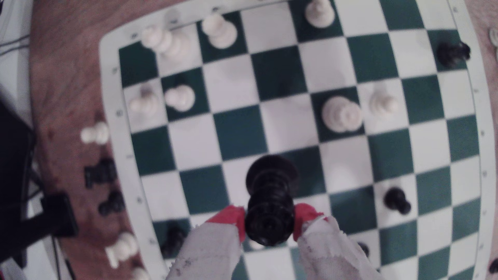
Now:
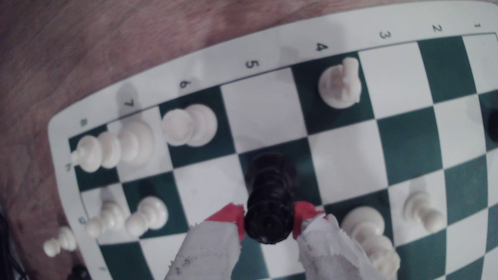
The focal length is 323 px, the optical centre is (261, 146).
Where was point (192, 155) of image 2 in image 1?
[217, 54]
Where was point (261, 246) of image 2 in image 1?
[262, 121]
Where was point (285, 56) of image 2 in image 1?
out of view
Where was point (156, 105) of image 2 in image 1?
[194, 22]
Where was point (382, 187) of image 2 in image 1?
[351, 82]
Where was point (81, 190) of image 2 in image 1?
[123, 87]
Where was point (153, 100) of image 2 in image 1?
[192, 19]
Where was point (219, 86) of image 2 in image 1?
[239, 11]
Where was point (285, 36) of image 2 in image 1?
out of view
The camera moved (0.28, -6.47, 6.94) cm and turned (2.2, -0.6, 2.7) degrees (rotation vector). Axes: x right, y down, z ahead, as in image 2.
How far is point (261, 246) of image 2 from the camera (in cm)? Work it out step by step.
Same point in image 1: (262, 121)
Lens distortion: small
Corrected for the turn = (262, 121) rotated by (-2.2, 0.6, -2.7) degrees = (264, 133)
Disparity in y = 133 − 246 = -113 px
Pixels from centre = 133 − 146 = -13 px
Depth = (focal length × move down − pixels from centre × move ahead) / disparity = (323 × (-6.47) − (-13) × 6.94) / (-113) = (-2089.81 − (-90.22)) / (-113) = -1999.59 / (-113) = 17.7 cm
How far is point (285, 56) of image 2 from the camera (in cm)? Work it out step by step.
Same point in image 1: out of view, so can't triangulate
Depth ≈ 16.0 cm
